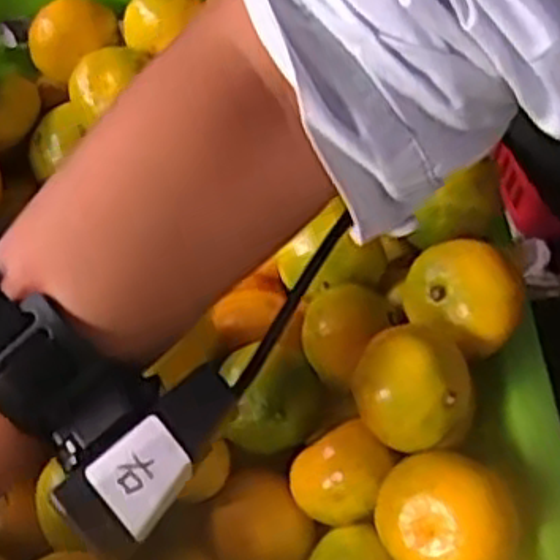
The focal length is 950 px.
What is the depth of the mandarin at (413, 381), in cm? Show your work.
Edge pixels: (409, 324), (409, 454)
True span ~ 5.1 cm
Span in pixels = 454 - 324 = 130 px
Distance = focal length * true span / span in pixels = 950 * 5.1 / 130 = 37.3 cm
